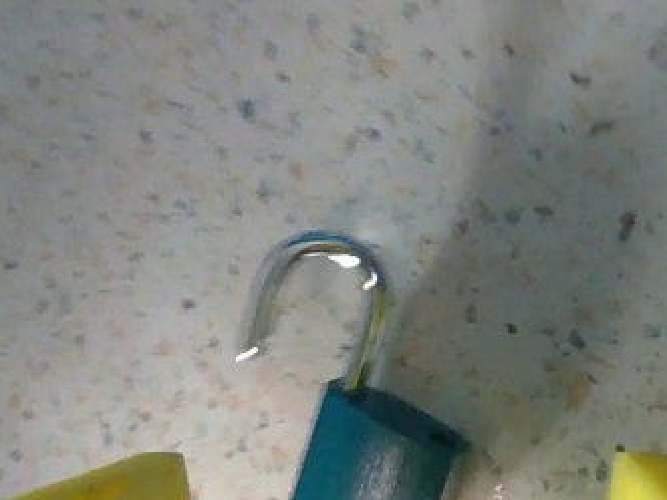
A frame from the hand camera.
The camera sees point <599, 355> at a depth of 0.110 m.
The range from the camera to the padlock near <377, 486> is 0.120 m.
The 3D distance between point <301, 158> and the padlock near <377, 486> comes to 0.057 m.
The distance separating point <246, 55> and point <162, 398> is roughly 0.070 m.
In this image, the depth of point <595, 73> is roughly 0.109 m.
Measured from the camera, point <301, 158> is 0.140 m away.
